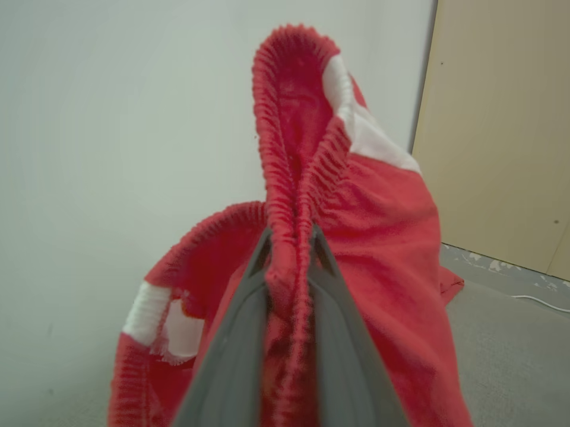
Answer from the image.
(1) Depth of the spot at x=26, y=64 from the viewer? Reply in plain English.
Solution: The distance from the camera to the spot at x=26, y=64 comes out to 29.7 cm.
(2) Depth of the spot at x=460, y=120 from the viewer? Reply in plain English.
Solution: The z-distance from the camera to the spot at x=460, y=120 is 98.2 cm.
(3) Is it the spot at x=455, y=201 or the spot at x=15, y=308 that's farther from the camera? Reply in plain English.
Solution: Measured from the camera, the farther of the spot at x=455, y=201 and the spot at x=15, y=308 is the spot at x=455, y=201.
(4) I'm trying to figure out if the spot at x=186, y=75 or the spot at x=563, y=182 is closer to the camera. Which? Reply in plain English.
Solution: Of the spot at x=563, y=182 and the spot at x=186, y=75, the one nearer the lens is the spot at x=186, y=75.
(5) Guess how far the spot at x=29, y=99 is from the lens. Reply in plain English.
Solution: The spot at x=29, y=99 has a depth from the camera of 30.4 cm.
